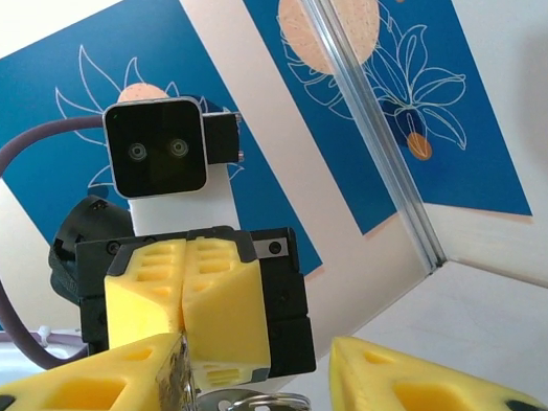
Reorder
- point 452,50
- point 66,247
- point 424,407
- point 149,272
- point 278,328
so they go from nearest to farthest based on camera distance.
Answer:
point 424,407 → point 149,272 → point 278,328 → point 66,247 → point 452,50

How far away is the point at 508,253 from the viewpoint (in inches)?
29.44

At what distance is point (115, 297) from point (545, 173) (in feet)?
2.12

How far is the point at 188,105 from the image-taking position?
0.583ft

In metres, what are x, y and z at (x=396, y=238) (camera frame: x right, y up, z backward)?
(0.269, -0.074, -0.918)

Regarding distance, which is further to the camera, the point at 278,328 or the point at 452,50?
the point at 452,50

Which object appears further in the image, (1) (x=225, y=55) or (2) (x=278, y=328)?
(1) (x=225, y=55)

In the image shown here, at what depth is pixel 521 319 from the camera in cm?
65.7

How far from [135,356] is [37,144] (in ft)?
2.28

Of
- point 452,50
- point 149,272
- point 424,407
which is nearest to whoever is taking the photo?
point 424,407

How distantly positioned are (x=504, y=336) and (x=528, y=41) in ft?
1.39

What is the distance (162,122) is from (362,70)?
713 millimetres

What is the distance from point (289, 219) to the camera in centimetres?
82.4

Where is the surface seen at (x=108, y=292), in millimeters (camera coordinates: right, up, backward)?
(-49, -26, -120)

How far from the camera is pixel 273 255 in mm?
193

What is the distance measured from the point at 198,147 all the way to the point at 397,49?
62.5 cm

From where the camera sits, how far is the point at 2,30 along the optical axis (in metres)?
0.62

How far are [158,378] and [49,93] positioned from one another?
2.345 feet

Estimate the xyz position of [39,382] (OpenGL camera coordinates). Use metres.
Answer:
(-0.040, -0.030, -0.067)

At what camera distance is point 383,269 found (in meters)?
0.91

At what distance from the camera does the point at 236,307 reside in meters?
0.12

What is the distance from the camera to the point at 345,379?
80mm

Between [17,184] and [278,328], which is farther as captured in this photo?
[17,184]
